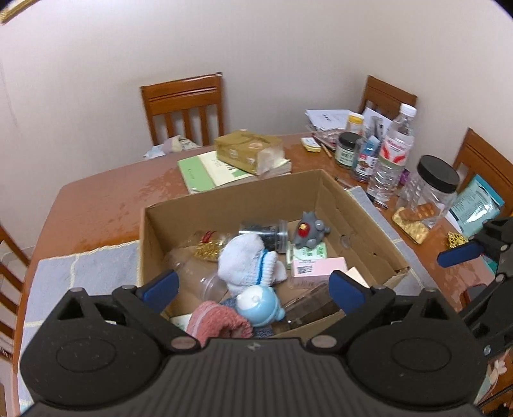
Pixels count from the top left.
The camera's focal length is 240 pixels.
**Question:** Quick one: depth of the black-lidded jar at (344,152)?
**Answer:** 55.1cm

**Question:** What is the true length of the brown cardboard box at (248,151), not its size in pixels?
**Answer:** 15.7cm

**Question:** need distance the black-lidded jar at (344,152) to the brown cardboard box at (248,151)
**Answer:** 25.0cm

